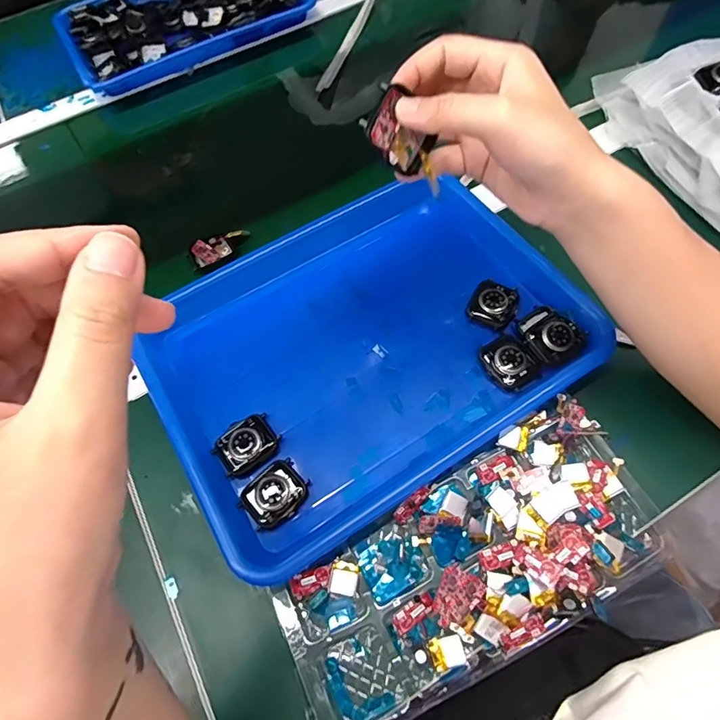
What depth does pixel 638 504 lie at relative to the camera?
0.32 meters

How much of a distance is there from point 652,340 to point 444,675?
25.3 cm

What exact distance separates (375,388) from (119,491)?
253 mm

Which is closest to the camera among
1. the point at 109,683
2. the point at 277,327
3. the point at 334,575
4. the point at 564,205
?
the point at 109,683

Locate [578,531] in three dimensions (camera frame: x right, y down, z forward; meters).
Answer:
(0.144, 0.113, 0.308)

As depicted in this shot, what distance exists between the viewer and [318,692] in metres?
0.29

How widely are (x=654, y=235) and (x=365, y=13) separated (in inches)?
22.67

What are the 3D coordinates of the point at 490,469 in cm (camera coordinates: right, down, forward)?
(9.6, 8.0, 34.3)

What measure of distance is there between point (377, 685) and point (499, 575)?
103 millimetres

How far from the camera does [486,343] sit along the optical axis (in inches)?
14.85

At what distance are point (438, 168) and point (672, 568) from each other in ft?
2.28

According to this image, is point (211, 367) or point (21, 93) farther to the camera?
point (21, 93)

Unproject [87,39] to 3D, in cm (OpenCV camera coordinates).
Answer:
(-37.1, -43.7, 63.7)

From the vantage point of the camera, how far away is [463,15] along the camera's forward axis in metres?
0.85

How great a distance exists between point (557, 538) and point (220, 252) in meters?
0.38

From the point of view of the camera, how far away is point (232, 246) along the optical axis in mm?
471

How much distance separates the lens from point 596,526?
11.94 inches

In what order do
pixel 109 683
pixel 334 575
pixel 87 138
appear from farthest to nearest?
pixel 87 138 > pixel 334 575 > pixel 109 683

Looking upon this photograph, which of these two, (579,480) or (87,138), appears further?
(87,138)

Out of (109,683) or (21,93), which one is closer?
(109,683)

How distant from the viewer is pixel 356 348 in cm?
38.6

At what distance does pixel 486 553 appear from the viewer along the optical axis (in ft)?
1.03

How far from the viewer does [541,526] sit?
31.0cm
